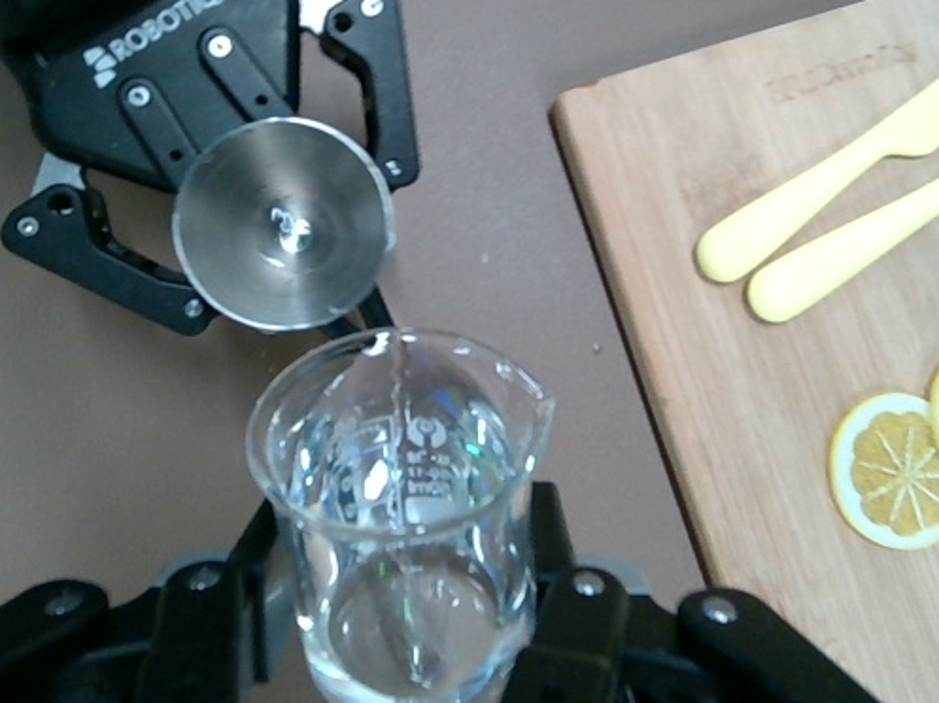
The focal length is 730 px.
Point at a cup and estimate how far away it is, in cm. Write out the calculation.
Position in the image: (397, 441)
Opposite edges: (280, 516), (528, 516)
Apparent size = 528 - 280 = 248 px
Actual size ~ 4.4 cm
Depth = focal length * actual size / apparent size = 730 * 4.4 / 248 = 13.0 cm
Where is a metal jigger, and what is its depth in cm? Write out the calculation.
Position in the image: (284, 231)
Opposite edges: (236, 318), (332, 127)
Apparent size = sqrt((332 - 236)**2 + (318 - 127)**2) = 214 px
Actual size ~ 4.5 cm
Depth = focal length * actual size / apparent size = 730 * 4.5 / 214 = 15.4 cm
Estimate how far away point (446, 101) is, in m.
0.298
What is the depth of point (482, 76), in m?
0.301
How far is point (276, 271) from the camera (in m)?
0.161
